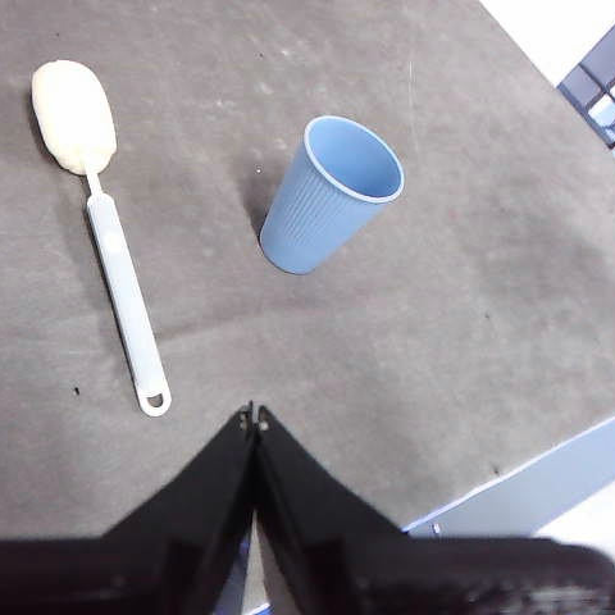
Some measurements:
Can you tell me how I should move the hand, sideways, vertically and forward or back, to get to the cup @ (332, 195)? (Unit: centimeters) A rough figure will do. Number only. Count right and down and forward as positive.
5, -1, 28
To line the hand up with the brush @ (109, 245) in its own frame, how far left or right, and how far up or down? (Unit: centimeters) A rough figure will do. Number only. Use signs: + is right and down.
-10, 3
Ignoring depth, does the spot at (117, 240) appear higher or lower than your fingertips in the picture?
higher
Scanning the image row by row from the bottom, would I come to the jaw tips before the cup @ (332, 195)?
yes
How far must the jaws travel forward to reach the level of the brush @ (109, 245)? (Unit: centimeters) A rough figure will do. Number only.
27
